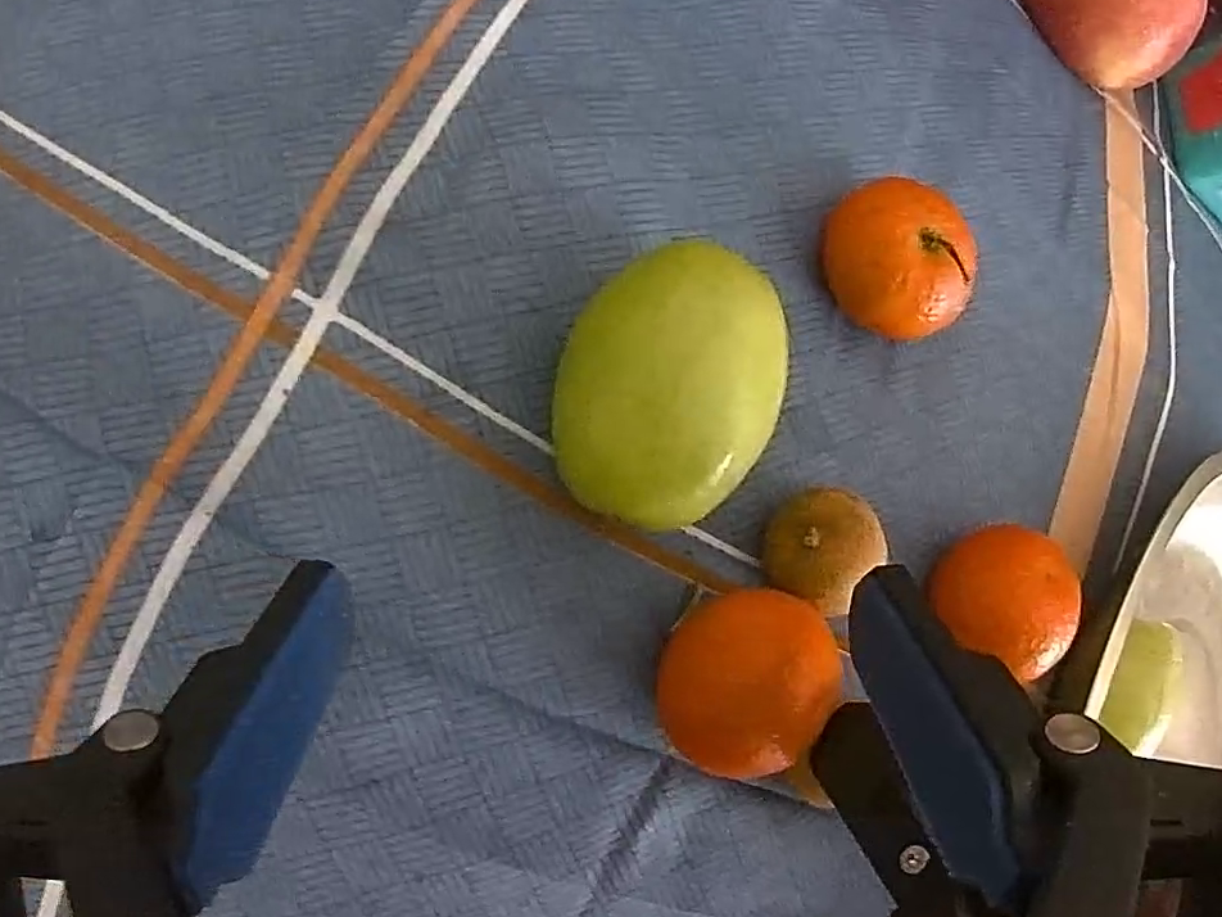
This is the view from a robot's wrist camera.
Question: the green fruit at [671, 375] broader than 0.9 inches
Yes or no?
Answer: Yes

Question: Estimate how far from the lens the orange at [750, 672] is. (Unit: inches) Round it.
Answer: 5

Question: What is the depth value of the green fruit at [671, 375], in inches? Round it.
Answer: 5

